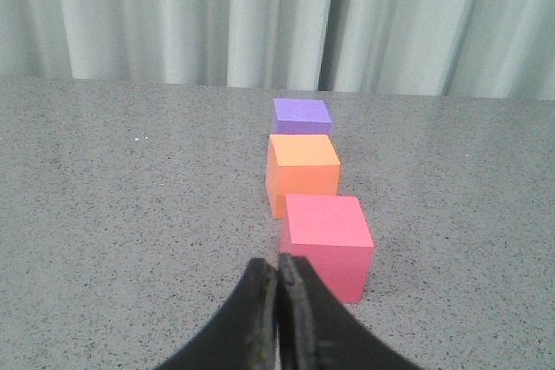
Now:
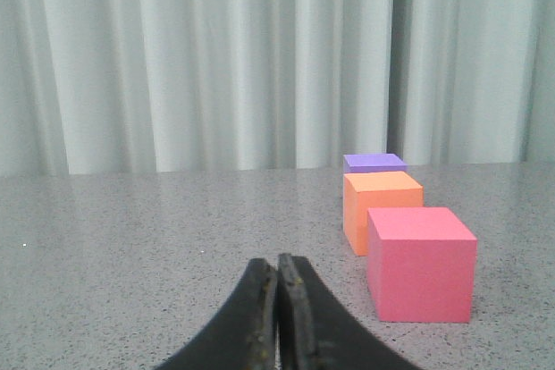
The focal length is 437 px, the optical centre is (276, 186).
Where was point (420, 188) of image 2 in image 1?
[338, 161]
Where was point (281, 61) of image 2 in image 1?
out of view
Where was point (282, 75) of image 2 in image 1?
out of view
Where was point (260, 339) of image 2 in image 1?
on the gripper
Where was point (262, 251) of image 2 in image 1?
[185, 209]
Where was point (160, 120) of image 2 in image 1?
[73, 21]
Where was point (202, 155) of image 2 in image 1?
[124, 61]
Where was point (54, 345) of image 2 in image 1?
out of view
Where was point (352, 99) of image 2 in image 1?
[290, 17]
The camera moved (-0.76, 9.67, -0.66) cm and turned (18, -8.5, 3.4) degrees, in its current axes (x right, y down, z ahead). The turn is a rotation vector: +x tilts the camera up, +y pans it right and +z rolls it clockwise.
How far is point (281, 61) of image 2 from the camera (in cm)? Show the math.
Match in image 1: out of view, so can't triangulate
Depth by eye ≈ 69.6 cm
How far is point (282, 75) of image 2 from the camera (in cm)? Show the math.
Match in image 1: out of view, so can't triangulate
Depth by eye ≈ 70.2 cm
